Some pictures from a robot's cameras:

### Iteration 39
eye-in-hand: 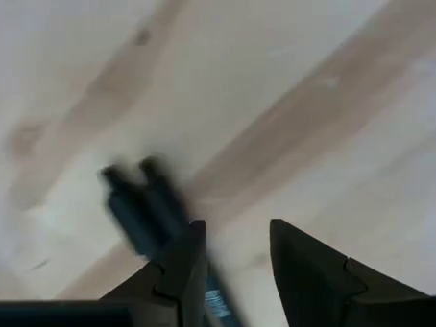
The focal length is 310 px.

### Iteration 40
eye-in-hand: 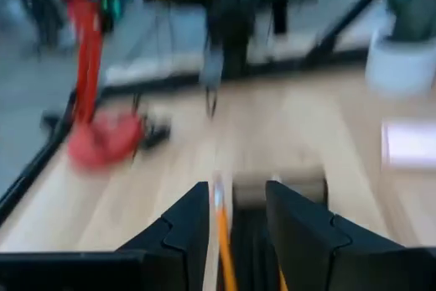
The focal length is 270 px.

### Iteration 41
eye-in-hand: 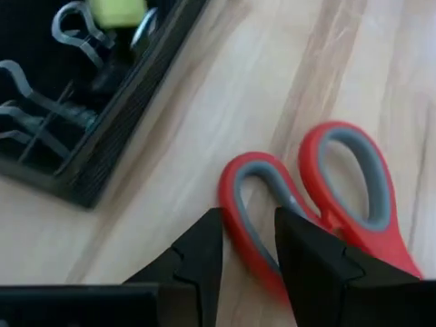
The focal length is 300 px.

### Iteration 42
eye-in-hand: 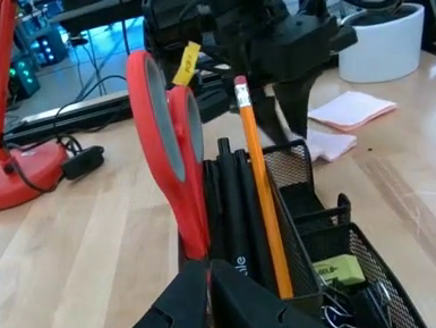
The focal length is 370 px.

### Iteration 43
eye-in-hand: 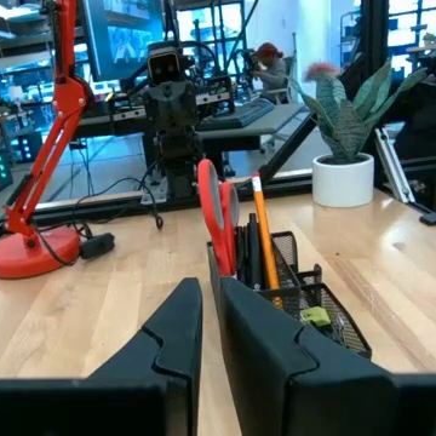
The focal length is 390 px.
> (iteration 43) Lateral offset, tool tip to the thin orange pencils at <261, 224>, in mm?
I'd say 65 mm right.
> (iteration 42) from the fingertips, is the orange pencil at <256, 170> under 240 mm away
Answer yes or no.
Yes
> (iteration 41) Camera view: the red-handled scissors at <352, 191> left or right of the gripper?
Hmm, right.
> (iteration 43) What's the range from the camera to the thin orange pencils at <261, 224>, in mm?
It's roughly 318 mm from the lens.
